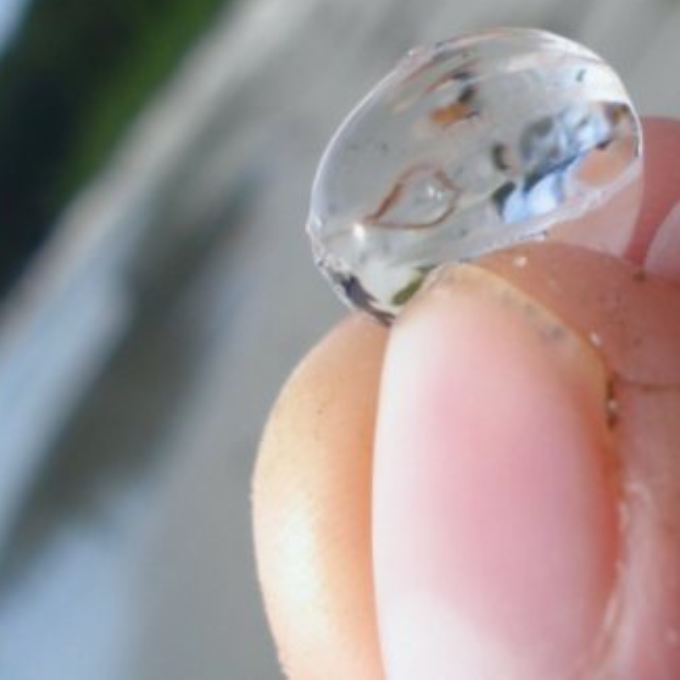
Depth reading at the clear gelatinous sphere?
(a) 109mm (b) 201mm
(a)
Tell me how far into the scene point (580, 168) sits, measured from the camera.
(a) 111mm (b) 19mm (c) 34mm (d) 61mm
(a)
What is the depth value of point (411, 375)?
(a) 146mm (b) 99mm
(b)
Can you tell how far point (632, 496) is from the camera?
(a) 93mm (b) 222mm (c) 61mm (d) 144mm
(a)
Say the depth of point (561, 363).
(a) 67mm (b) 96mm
(b)
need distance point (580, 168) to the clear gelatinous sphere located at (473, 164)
5mm
